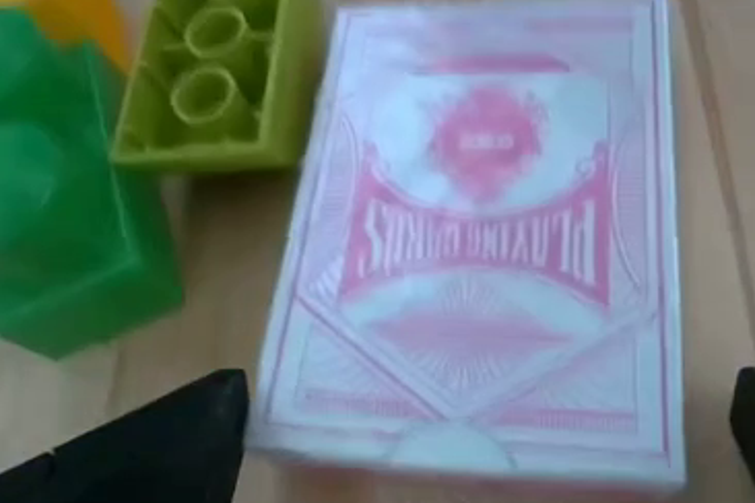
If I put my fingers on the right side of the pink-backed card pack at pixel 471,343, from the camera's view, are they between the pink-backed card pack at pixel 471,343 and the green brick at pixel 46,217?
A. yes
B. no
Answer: B
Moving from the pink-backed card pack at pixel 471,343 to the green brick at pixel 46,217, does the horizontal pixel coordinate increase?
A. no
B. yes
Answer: A
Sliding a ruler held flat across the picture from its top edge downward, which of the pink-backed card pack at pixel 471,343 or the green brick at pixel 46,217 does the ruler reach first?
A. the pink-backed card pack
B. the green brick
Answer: B
